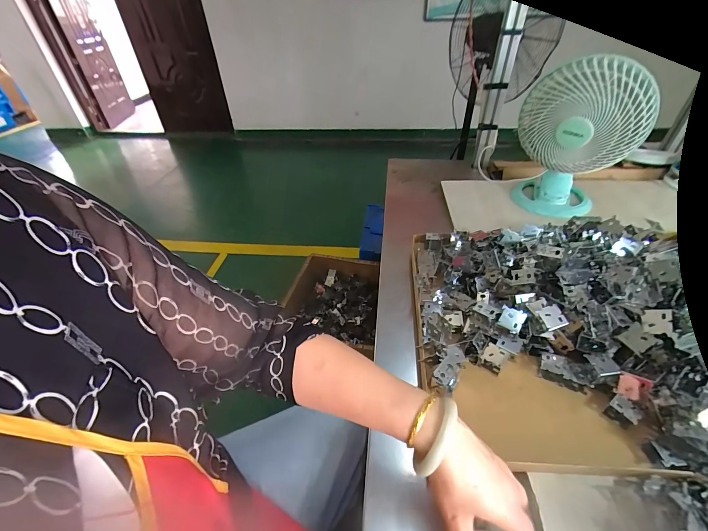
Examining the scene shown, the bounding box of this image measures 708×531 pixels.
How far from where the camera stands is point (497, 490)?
0.28 meters

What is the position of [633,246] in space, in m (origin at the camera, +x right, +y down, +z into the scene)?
(0.447, -0.030, 0.517)

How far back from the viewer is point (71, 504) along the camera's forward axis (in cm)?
13.5

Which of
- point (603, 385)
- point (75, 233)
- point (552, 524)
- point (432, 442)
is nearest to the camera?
point (75, 233)

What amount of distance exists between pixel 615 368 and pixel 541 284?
5.54 inches

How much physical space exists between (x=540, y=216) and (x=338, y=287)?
2.538 feet

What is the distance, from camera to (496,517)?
0.903 feet

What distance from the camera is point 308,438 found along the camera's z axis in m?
0.44

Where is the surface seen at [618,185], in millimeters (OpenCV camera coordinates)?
(803, -242, 980)

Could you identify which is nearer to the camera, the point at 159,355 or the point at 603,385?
the point at 159,355

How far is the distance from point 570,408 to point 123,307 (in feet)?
1.63

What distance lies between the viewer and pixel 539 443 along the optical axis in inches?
15.58

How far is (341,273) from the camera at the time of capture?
1.43 m

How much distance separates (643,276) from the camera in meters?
0.44

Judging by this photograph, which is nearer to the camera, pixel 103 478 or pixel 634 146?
pixel 103 478

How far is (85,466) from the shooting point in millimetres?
143

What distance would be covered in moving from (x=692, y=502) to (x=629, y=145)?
614mm

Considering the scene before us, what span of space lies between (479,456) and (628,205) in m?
1.06

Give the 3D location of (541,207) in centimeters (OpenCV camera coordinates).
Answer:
(48.2, -14.8, 83.1)

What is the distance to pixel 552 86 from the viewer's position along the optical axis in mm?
713

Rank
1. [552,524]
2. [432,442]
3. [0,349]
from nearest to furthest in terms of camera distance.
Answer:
[0,349], [432,442], [552,524]

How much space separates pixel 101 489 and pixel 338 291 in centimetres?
118.1

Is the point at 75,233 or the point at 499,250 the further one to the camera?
the point at 499,250
